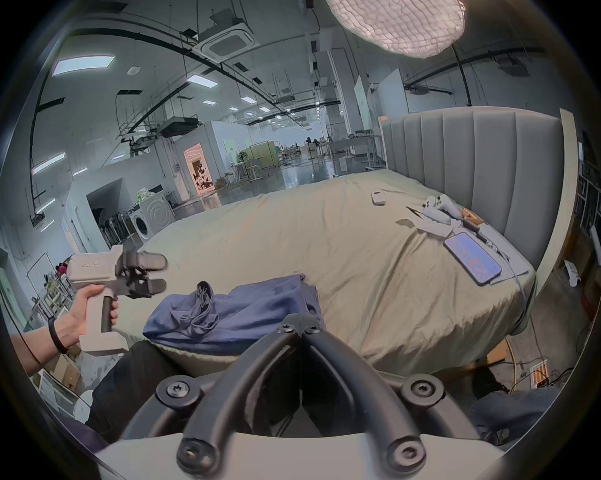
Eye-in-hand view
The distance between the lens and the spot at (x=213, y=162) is 22 feet.
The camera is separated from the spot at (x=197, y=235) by 3 feet.
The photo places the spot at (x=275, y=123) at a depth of 21 feet.
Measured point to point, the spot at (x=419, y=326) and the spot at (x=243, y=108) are 29 feet apart.
